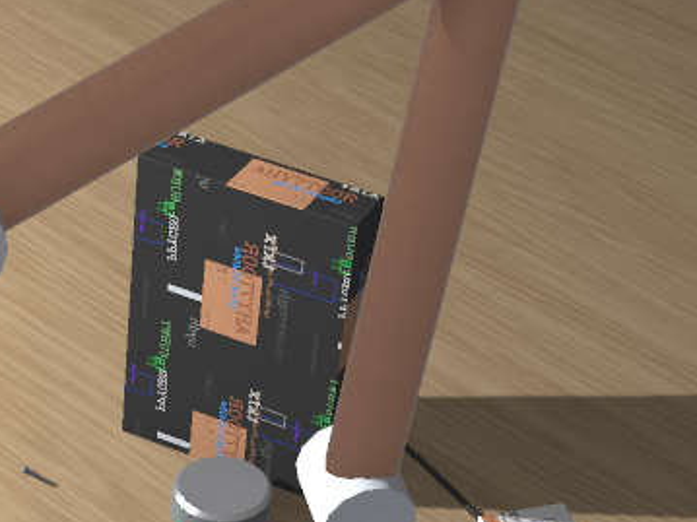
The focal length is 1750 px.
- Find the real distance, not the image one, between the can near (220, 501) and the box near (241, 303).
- 17 cm
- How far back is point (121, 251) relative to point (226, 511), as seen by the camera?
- 38 cm
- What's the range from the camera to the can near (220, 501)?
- 152 cm
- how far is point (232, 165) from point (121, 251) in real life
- 44 cm
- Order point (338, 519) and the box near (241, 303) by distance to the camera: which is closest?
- point (338, 519)
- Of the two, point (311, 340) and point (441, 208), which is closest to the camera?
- point (441, 208)
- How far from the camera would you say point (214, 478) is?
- 155 cm
